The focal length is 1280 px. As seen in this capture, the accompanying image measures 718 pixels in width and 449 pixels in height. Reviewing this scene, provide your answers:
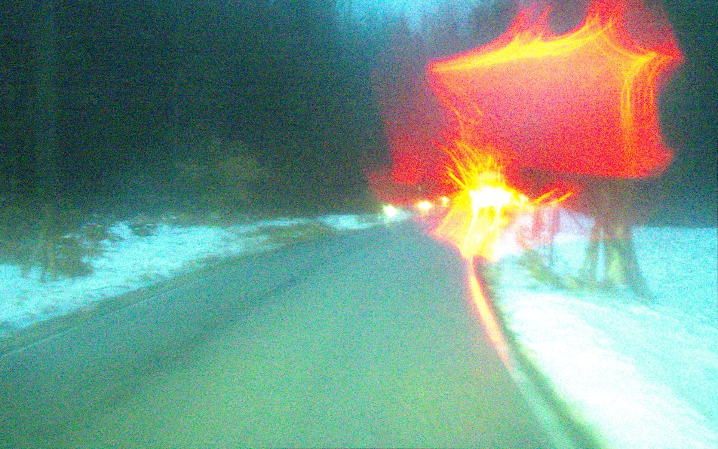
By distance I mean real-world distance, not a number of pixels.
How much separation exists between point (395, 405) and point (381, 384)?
95cm

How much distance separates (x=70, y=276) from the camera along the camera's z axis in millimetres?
27417

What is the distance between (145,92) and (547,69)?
47.6 metres

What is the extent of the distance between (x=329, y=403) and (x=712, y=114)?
49.9 feet

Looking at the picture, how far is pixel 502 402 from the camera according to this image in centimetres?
972

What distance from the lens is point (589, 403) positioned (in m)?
9.76

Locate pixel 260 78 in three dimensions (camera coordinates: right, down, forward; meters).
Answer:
(-5.73, -8.42, 76.54)

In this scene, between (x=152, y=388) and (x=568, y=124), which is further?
(x=568, y=124)

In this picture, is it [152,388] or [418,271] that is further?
[418,271]

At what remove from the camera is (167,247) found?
3610 centimetres

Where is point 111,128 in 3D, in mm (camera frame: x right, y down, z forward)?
(-13175, -4861, 68948)

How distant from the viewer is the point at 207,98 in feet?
234

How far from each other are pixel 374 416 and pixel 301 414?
522mm

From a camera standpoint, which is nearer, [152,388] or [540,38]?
[152,388]

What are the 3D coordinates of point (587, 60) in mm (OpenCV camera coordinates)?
(4619, -3171, 25638)

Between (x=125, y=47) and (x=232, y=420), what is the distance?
6616 cm

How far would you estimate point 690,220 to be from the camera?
212 ft

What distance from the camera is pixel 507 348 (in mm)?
13100

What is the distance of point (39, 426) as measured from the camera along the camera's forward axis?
896cm

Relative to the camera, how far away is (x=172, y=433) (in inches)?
332

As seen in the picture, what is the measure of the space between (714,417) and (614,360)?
110 inches

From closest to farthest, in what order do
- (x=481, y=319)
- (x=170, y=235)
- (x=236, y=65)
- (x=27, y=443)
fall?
(x=27, y=443) < (x=481, y=319) < (x=170, y=235) < (x=236, y=65)

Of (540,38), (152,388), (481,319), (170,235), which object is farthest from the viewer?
(170,235)
